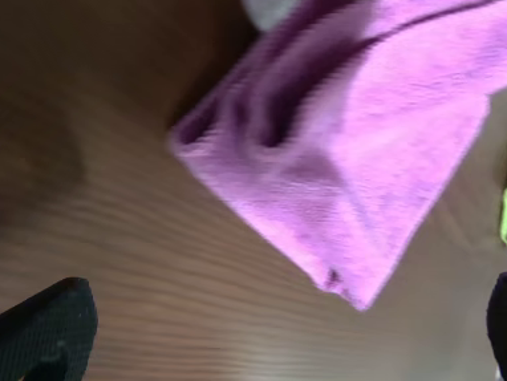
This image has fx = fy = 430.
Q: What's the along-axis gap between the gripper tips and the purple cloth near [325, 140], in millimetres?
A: 74 millimetres from the fingertips.
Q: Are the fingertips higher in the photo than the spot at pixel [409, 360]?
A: Yes.
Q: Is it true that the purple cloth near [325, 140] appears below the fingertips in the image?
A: No.
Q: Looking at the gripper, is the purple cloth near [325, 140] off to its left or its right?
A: Right, judging by the image.
